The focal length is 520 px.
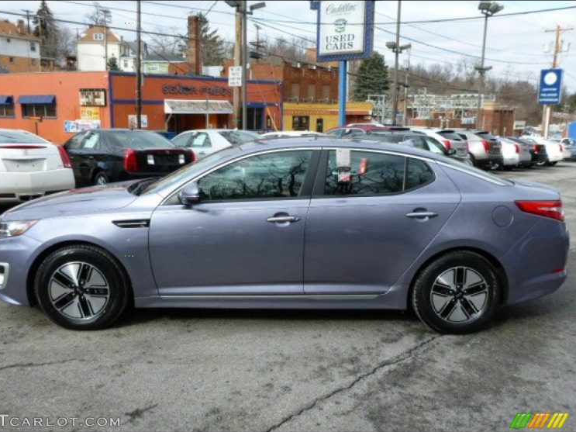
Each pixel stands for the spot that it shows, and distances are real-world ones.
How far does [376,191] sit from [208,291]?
1.54m

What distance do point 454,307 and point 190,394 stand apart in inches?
84.4

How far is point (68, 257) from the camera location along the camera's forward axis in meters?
3.96

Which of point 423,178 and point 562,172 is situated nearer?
point 423,178

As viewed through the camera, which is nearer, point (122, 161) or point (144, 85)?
point (122, 161)

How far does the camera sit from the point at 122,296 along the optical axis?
405cm

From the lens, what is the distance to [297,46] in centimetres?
5519

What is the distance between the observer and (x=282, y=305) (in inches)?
161

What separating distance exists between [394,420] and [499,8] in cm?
3625

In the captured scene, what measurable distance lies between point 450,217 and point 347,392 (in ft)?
5.24

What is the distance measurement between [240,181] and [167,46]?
51.4 m

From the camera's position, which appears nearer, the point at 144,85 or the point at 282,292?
the point at 282,292

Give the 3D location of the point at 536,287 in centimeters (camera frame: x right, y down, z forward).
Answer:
(198, 57, 418)

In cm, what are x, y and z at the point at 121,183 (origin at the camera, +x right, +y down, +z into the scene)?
(-163, -32, 505)

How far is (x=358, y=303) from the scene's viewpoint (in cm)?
413

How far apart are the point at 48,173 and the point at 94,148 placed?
2745mm

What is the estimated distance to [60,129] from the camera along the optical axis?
34737 mm

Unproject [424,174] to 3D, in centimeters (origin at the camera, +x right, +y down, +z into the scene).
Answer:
(110, -34, 419)

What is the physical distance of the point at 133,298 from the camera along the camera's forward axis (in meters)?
4.09

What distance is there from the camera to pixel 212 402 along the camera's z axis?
3.09 metres

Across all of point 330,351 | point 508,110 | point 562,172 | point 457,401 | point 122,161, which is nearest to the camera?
point 457,401

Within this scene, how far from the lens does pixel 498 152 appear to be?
19817 millimetres

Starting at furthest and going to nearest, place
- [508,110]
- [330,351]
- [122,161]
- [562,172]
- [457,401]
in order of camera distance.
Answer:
[508,110], [562,172], [122,161], [330,351], [457,401]
